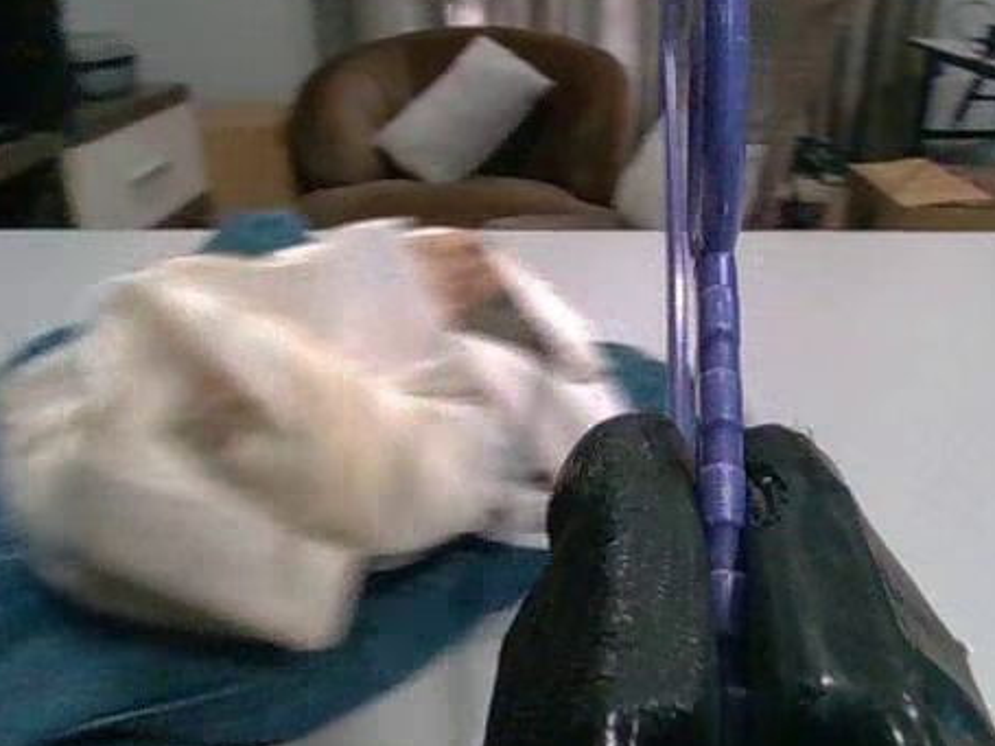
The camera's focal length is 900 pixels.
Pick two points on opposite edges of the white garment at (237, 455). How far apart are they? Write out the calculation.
True span ≈ 16.3 cm
Edge pixels: (40, 548), (563, 303)
Apparent span = √((563 - 40)² + (548 - 303)²) = 578 px
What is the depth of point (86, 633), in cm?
23.0
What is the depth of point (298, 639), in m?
0.22
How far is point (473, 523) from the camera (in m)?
0.27
